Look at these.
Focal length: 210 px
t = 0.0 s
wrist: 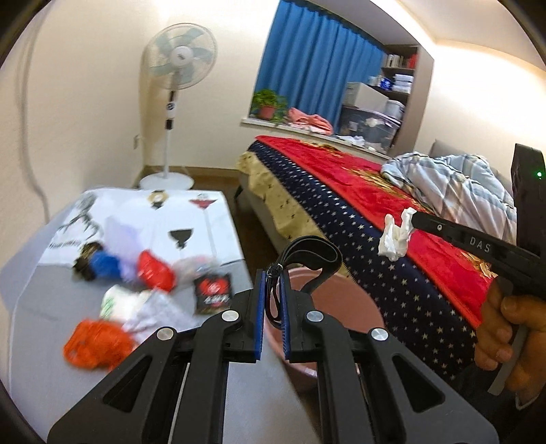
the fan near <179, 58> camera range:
80 centimetres
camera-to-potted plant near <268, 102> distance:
164 centimetres
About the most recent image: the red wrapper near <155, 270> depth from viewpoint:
30 centimetres
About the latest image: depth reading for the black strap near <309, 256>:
14 centimetres
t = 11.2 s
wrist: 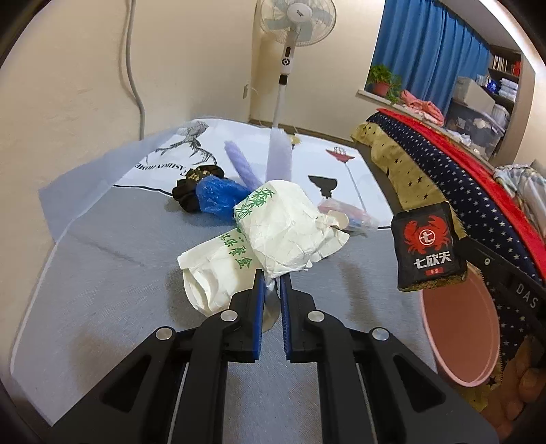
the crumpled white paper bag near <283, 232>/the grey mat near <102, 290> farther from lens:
the grey mat
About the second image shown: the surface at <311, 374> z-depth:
14 centimetres
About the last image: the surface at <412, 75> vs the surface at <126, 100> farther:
the surface at <412, 75>
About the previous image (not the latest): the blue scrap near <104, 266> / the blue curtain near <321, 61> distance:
269 centimetres
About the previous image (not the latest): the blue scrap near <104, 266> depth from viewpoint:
26 centimetres
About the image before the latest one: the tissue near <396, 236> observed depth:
20 centimetres
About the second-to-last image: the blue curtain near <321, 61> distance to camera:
190 centimetres
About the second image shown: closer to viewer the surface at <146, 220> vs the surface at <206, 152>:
the surface at <146, 220>
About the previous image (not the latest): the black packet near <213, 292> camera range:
33 centimetres
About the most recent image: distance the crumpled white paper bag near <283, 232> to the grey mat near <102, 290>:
19 centimetres
